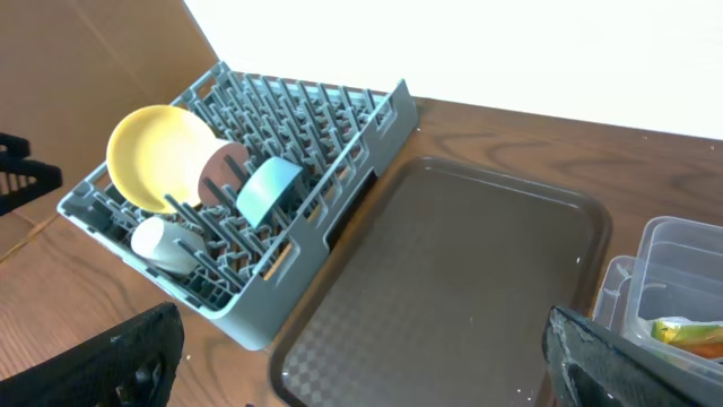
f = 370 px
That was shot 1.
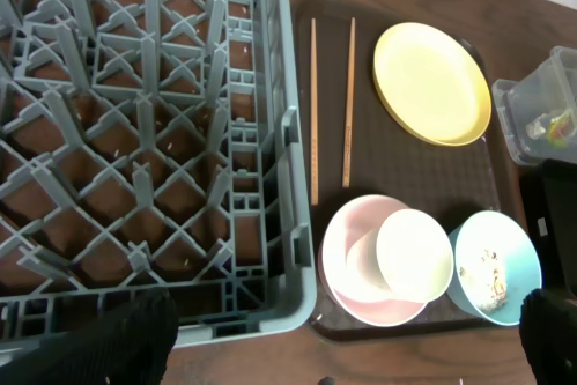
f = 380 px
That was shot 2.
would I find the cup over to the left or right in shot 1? left
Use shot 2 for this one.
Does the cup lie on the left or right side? right
